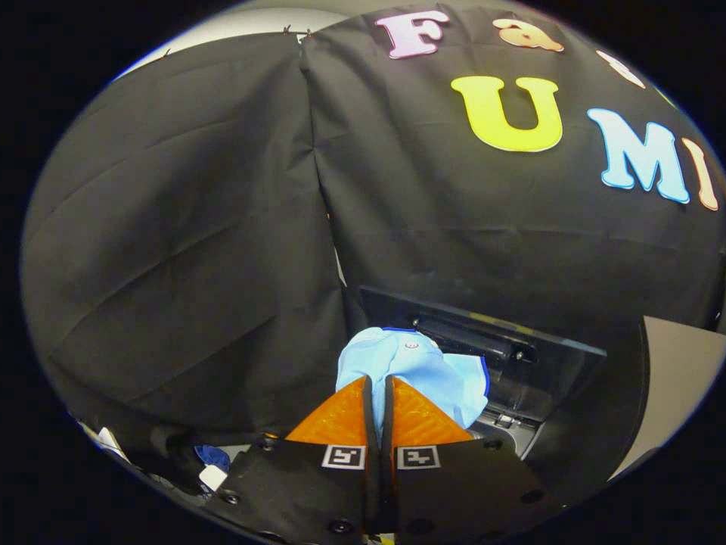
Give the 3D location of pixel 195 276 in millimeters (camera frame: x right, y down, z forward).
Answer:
(-473, 7, 582)

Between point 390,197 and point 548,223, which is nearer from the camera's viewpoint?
point 548,223

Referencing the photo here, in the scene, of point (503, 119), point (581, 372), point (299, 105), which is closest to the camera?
point (581, 372)

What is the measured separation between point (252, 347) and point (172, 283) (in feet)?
1.17

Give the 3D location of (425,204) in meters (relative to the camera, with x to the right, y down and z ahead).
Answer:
(0.196, -0.251, 0.749)

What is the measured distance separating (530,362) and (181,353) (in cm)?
84.0

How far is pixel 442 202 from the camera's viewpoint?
724 mm

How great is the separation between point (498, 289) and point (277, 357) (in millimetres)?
828

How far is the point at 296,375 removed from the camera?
2.769 feet

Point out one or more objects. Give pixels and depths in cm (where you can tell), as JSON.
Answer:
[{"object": "dark washing machine", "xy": [536, 393], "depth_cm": 24.3}, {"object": "black cloth wall", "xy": [196, 227], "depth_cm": 56.0}, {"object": "light blue cloth garment", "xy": [415, 371]}]

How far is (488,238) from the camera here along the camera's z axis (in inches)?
27.95

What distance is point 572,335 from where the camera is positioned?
0.66m

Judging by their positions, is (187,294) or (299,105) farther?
(299,105)

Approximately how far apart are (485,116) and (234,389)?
4.256ft

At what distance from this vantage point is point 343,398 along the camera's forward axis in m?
0.11

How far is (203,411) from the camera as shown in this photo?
24.00 inches

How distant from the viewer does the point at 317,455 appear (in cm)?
5.9

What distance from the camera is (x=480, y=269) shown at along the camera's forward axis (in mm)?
770
